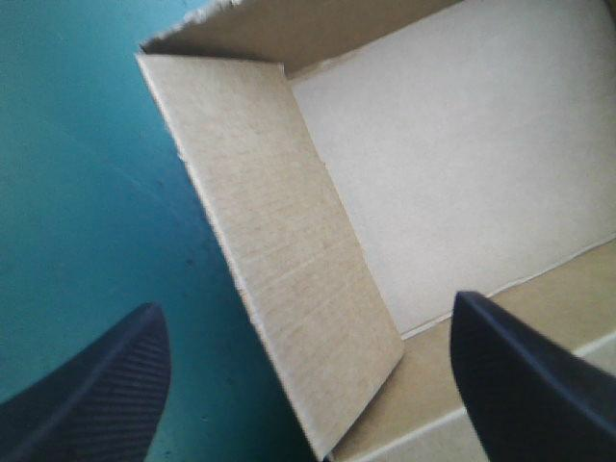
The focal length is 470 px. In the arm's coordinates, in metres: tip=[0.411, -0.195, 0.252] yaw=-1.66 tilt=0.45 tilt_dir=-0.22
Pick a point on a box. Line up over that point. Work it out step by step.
Box: pixel (390, 156)
Spot straight below the gripper: (290, 283)
Gap right in the picture: about 0.064 m
Gap up in the picture: about 0.077 m
Picture right, in the arm's axes = (cos(yaw), sin(yaw)) = (cos(-1.66), sin(-1.66)) = (-0.089, -0.996)
Picture up, in the arm's axes = (-sin(yaw), cos(yaw)) = (0.996, -0.089)
Move = gap right * picture right + gap up * picture up = 0.064 * (-0.089, -0.996) + 0.077 * (0.996, -0.089) = (0.071, -0.071) m
New position = tip + move = (0.411, -0.195) + (0.071, -0.071) = (0.482, -0.266) m
Distance to move = sqrt(0.071^2 + (-0.071)^2) = 0.100 m
Lined up before moving (within 0.02 m)? 0.100 >= 0.02, so no
